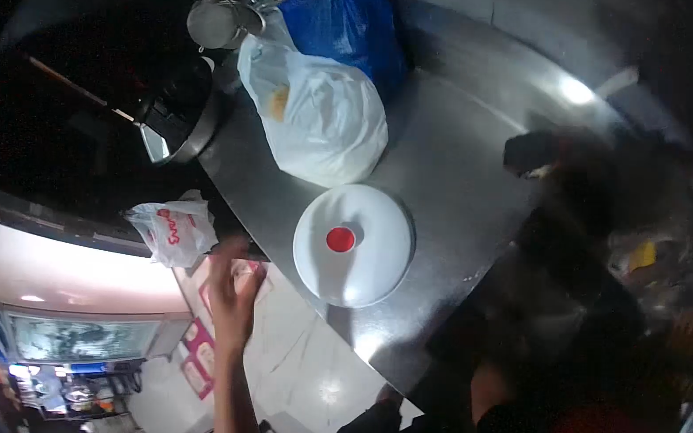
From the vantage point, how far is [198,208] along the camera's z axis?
932mm

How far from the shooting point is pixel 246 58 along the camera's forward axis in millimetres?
480

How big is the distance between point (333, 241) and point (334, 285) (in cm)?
9.7

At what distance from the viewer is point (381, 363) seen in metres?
0.517

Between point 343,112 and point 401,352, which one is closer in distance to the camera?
point 343,112

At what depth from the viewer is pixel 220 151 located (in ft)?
2.787

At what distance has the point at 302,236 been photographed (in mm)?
610

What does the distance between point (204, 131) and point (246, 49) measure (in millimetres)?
539

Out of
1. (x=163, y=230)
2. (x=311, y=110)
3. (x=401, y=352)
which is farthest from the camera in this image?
(x=163, y=230)

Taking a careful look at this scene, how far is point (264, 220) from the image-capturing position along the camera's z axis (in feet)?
2.355

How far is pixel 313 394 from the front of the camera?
135.7cm

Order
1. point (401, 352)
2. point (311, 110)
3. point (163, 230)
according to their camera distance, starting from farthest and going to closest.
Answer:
1. point (163, 230)
2. point (401, 352)
3. point (311, 110)

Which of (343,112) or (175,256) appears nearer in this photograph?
(343,112)

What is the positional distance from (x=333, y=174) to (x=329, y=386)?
1.270m

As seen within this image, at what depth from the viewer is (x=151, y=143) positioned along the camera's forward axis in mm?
697

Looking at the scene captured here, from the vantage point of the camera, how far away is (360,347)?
544 millimetres

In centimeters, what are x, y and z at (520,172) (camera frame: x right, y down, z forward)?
(38.3, -10.2, 50.9)

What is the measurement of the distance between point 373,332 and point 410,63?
2.037 ft

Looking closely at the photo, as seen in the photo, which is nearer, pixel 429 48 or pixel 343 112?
pixel 343 112

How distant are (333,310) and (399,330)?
5.97 inches

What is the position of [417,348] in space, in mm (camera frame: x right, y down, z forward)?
(143, 273, 500)

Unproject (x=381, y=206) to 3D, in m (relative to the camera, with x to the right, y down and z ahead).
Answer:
(0.074, -0.021, 0.577)

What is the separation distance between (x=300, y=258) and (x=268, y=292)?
1.148 meters
